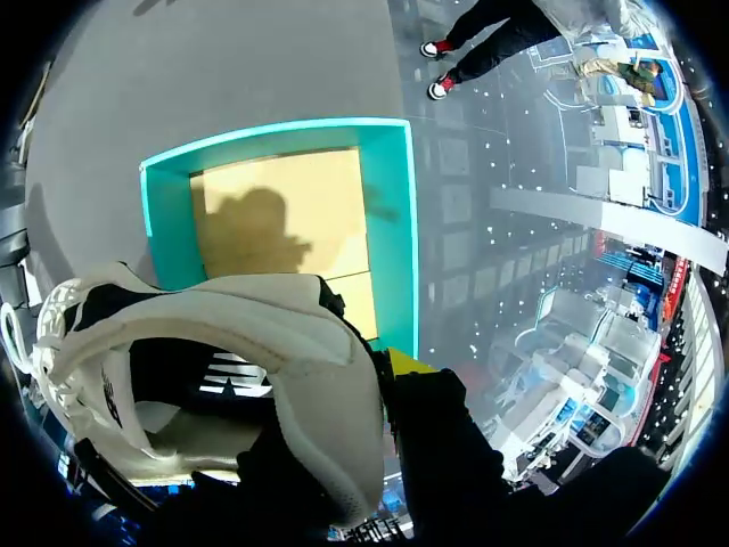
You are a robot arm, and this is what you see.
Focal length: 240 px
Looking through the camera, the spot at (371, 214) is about 36.2cm away.
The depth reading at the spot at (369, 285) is 42.7cm.
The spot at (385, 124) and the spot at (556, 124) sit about 73.8cm from each other.
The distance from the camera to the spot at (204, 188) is 28.8cm.
